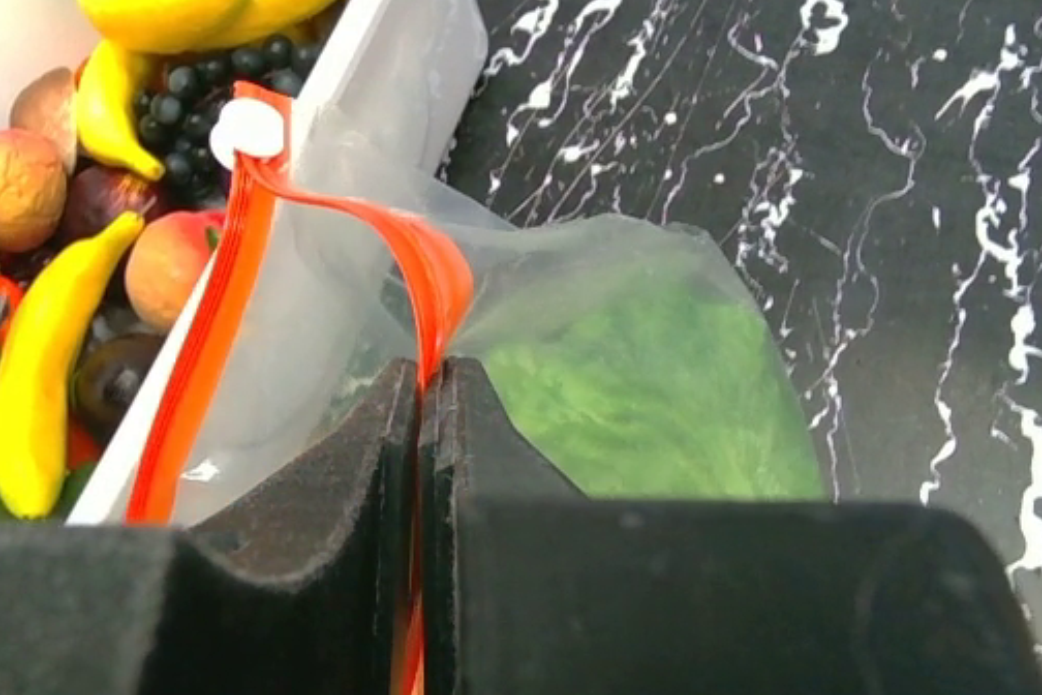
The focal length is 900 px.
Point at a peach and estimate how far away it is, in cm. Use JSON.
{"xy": [1, 168], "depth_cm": 48.0}
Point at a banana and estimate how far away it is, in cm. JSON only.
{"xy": [116, 67], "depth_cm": 51.9}
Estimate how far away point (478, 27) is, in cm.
52.4
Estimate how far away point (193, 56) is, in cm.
49.8
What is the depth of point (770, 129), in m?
0.461
